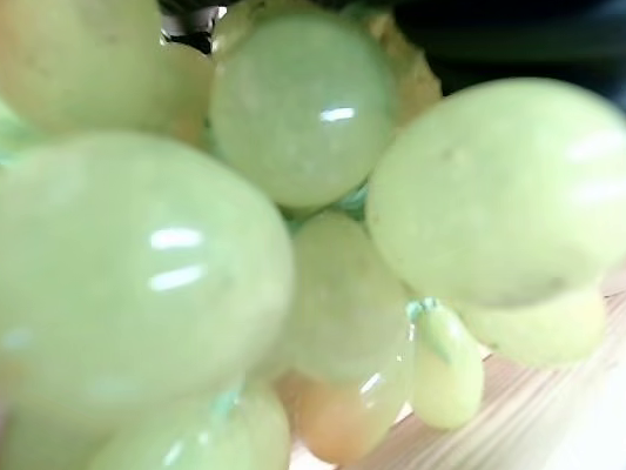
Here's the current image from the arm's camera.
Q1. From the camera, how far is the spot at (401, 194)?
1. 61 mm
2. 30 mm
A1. 1

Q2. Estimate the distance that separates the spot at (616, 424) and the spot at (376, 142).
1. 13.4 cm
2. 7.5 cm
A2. 2

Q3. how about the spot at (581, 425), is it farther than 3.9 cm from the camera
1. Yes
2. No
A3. 1

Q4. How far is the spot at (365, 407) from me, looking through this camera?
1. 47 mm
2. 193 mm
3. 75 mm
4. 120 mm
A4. 3

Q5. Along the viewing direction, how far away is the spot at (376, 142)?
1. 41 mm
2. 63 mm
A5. 2

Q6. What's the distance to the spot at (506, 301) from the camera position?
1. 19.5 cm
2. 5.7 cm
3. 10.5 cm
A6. 2

